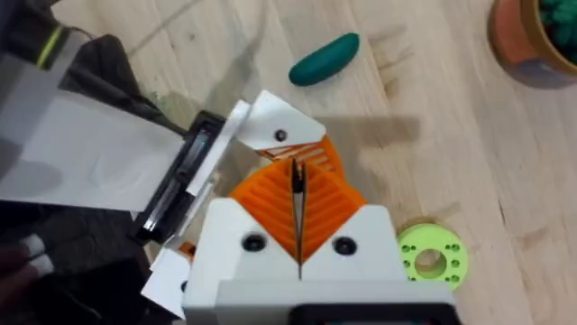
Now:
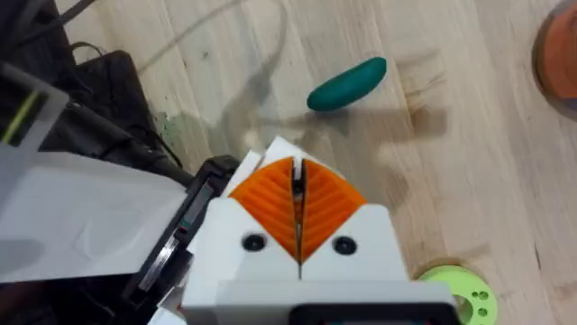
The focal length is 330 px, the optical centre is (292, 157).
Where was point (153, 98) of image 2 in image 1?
[143, 80]
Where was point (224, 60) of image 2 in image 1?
[210, 41]
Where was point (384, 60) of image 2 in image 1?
[357, 36]
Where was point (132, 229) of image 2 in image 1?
[137, 165]
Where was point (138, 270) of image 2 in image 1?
[143, 210]
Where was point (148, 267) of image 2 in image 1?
[152, 208]
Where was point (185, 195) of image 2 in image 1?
[182, 142]
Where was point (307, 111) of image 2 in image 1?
[289, 86]
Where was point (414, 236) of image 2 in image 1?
[391, 197]
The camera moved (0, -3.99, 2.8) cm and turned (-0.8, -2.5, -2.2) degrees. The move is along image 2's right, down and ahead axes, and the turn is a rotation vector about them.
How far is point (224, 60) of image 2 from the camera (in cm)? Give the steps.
Match in image 1: (210, 41)
Lens distortion: small
Corrected for the turn = (210, 41) rotated by (0.8, 2.5, 2.2) degrees = (229, 34)
Disparity in y = 34 - 60 = -26 px
Pixels from centre = 34 - 157 = -123 px
Depth = (focal length × move down - pixels from centre × move ahead) / disparity = (330 × (-3.99) - (-123) × 2.8) / (-26) = (-1316.7 - (-344.4)) / (-26) = -972.3 / (-26) = 37.4 cm
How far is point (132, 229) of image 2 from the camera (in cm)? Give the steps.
Match in image 1: (137, 165)
Lens distortion: small
Corrected for the turn = (137, 165) rotated by (0.8, 2.5, 2.2) degrees = (154, 155)
Disparity in y = 155 - 229 = -74 px
Pixels from centre = 155 - 157 = -2 px
Depth = (focal length × move down - pixels from centre × move ahead) / disparity = (330 × (-3.99) - (-2) × 2.8) / (-74) = (-1316.7 - (-5.6)) / (-74) = -1311.1 / (-74) = 17.7 cm
